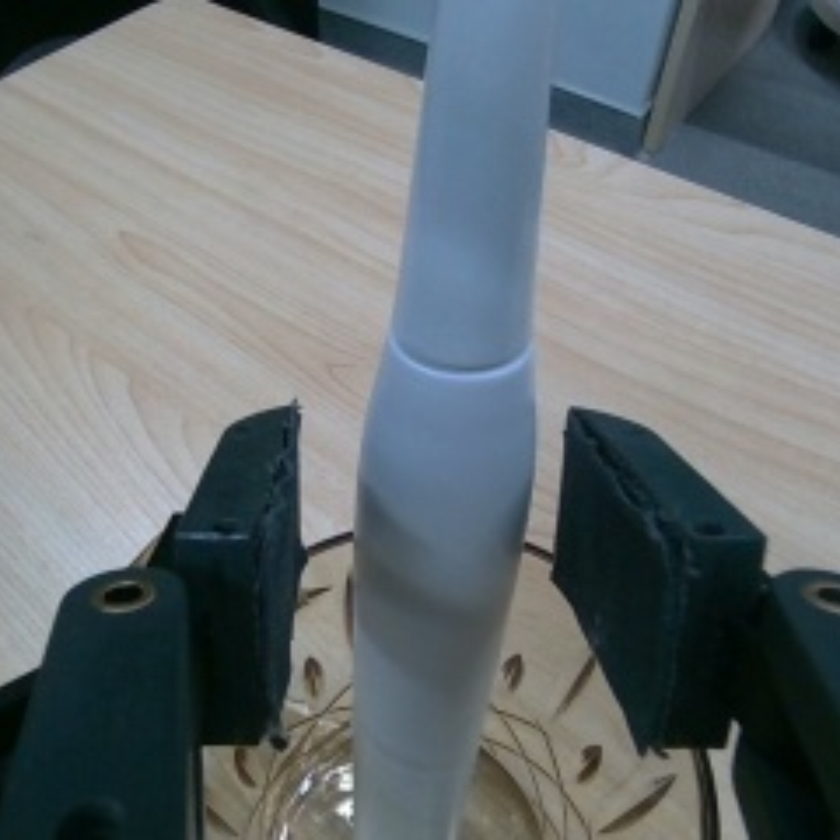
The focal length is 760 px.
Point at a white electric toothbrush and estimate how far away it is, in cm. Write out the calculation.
Pixel: (453, 414)
Endpoints: (369, 408), (533, 426)
Span in the image = √((533 - 369)² + (426 - 408)²) = 165 px
Real span ≈ 1.9 cm
Distance from the camera = focal length × real span / span in the image = 760 × 1.9 / 165 = 8.8 cm
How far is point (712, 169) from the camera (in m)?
1.35
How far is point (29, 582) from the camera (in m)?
0.23
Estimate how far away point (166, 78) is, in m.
0.42
